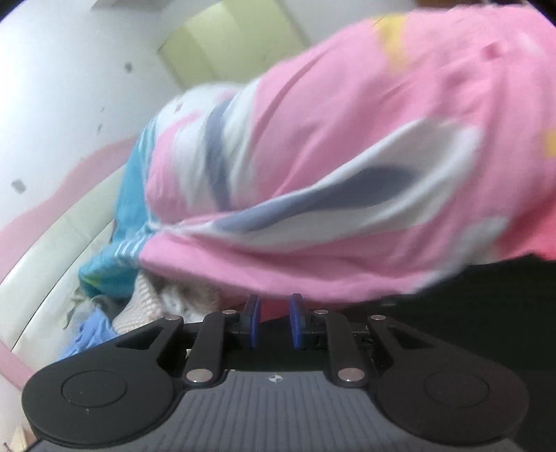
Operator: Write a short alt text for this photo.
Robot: A black robot gripper in front of a heap of pink, white and blue patterned fabric.
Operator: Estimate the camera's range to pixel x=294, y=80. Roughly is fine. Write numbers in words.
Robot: twenty-seven centimetres
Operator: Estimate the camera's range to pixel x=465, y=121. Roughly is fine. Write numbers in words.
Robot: twenty-one centimetres
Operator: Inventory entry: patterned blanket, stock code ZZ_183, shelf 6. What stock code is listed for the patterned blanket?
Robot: ZZ_183
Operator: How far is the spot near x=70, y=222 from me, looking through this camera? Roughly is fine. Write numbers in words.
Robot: seventy-eight centimetres
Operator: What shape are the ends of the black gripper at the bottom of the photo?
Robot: They are rounded, with circular discs on them.
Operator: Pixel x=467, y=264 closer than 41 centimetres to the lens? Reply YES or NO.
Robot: YES
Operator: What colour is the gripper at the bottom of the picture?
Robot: The gripper is black.
